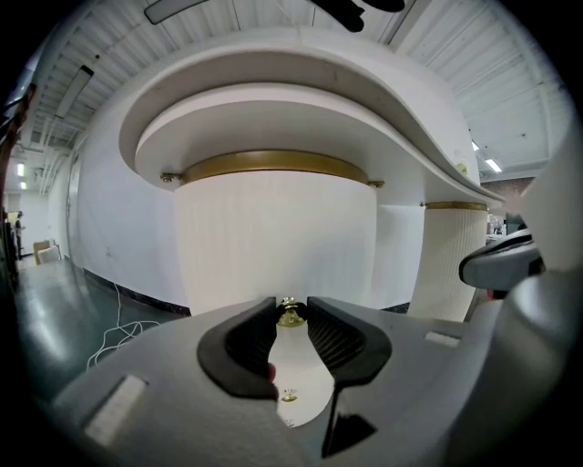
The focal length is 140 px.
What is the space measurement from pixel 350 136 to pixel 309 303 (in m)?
0.144

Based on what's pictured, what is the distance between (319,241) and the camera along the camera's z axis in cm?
11.3

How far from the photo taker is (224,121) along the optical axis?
0.080m

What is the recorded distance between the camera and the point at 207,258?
114 millimetres

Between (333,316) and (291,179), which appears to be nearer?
(333,316)

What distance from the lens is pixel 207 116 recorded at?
0.075 meters

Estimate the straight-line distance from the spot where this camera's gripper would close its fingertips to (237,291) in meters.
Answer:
0.056

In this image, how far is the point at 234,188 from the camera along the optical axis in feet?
0.346

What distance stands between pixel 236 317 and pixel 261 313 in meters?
0.016

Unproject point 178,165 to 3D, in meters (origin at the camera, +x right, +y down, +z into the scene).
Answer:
(-0.125, -0.076, 0.119)

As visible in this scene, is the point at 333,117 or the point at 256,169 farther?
the point at 256,169

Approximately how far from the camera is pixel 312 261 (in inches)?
4.47

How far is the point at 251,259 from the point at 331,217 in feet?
0.246

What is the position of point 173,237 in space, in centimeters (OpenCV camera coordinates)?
(-67.9, 2.4, 65.1)

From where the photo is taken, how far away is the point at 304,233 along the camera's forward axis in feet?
0.362

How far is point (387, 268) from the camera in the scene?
0.703m

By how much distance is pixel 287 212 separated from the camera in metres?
0.107

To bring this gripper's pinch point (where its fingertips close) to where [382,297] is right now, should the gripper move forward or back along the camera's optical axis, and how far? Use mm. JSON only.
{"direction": "forward", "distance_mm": 614}

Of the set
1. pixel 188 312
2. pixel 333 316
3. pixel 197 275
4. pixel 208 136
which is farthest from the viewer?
pixel 188 312

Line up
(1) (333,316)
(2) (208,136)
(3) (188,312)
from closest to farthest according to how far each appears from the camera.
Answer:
(1) (333,316)
(2) (208,136)
(3) (188,312)

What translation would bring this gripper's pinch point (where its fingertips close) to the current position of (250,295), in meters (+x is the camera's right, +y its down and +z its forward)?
(-0.043, 0.001, 0.001)

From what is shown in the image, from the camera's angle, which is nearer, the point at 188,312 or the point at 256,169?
the point at 256,169

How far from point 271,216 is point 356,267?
9.5cm

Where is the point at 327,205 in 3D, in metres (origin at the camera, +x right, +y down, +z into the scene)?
(0.030, -0.023, 0.112)

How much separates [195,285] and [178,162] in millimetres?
134

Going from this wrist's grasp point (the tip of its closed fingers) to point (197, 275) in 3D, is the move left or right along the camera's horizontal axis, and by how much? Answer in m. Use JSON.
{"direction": "left", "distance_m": 0.102}

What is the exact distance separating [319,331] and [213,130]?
0.170m
